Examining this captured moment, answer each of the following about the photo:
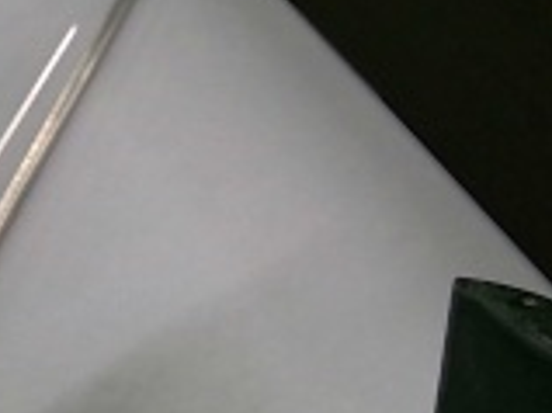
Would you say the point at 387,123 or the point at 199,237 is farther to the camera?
the point at 387,123

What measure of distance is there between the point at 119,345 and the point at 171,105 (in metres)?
0.056

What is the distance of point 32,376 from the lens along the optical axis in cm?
13.2

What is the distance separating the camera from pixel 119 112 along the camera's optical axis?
6.40 inches

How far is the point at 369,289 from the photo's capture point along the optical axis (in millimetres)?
156

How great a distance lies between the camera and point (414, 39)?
0.161 meters

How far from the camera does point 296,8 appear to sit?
0.605 ft

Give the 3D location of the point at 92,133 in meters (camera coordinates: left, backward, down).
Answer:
(0.039, -0.159, -0.016)

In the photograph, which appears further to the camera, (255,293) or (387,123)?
(387,123)

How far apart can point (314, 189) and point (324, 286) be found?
0.86 inches

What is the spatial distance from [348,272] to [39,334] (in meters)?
0.063

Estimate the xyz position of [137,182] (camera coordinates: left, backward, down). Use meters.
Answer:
(0.029, -0.155, -0.005)

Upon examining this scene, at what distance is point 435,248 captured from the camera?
0.163 metres

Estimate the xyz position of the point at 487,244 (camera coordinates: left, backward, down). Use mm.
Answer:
(-42, -166, 8)

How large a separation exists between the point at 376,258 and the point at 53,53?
83 mm

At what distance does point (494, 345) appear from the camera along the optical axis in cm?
9.1

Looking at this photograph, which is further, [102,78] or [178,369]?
[102,78]

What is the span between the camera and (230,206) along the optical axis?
0.517 ft

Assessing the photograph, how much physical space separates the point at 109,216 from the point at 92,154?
0.60 inches

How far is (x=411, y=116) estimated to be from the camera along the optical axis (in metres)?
0.171

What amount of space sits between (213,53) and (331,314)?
0.065 m
